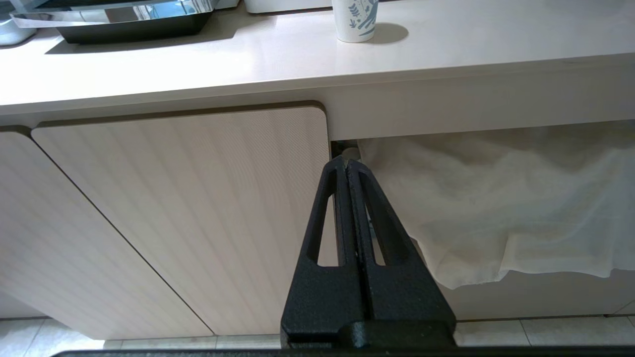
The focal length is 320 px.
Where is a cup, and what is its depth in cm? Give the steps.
Position in the image: (349, 28)
Edges: (335, 21), (375, 21)
Size in pixels = 375 - 335 = 40 px
Actual size ~ 5.3 cm
Depth = focal length * actual size / size in pixels = 320 * 5.3 / 40 = 42.4 cm
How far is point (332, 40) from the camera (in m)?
0.45
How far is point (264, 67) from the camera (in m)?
0.42
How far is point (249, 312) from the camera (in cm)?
88.0
